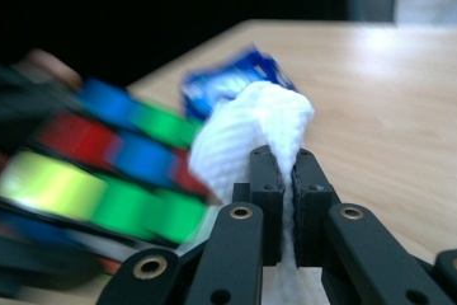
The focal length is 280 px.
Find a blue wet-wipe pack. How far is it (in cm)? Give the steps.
Pixel: (211, 85)
Edge pixels: (183, 98), (278, 66)
Span in the image = sqrt((278 - 183)**2 + (98 - 66)**2) = 100 px
Real span ~ 12.9 cm
Depth = focal length * real span / span in the image = 280 * 12.9 / 100 = 36.1 cm
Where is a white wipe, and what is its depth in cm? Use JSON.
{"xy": [265, 117], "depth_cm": 10.5}
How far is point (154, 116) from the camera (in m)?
0.124
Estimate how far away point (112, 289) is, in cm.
4.7
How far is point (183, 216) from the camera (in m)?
0.107
